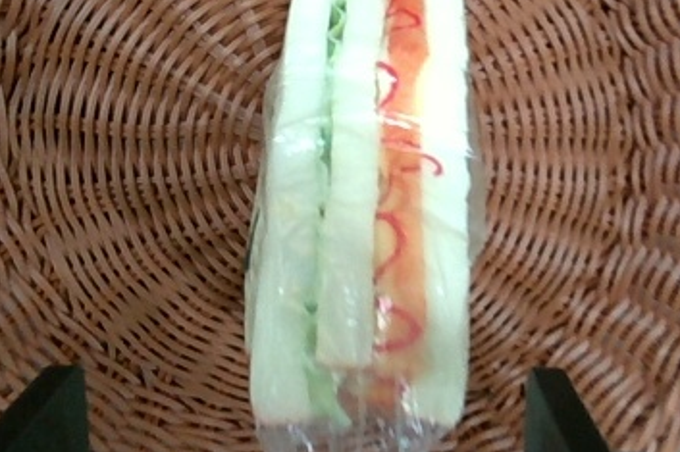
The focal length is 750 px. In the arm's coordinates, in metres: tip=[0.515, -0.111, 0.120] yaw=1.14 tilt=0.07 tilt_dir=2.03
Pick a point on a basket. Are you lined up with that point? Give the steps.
Basket: pixel (16, 54)
Where the gripper would land: (312, 381)
Gap right in the picture ≈ -0.102 m
Gap up in the picture ≈ 0.073 m
Picture right, in the arm's axes = (cos(yaw), sin(yaw)) = (cos(1.14), sin(1.14)) = (0.418, 0.909)
Picture up, in the arm's axes = (-sin(yaw), cos(yaw)) = (-0.909, 0.418)
Move = gap right × picture right + gap up × picture up = -0.102 × (0.418, 0.909) + 0.073 × (-0.909, 0.418) = (-0.109, -0.062) m
New position = tip + move = (0.515, -0.111) + (-0.109, -0.062) = (0.406, -0.173) m
Distance to move = √((-0.109)² + (-0.062)²) = 0.125 m
Lined up (within 0.02 m)? 0.125 ≥ 0.02, so no
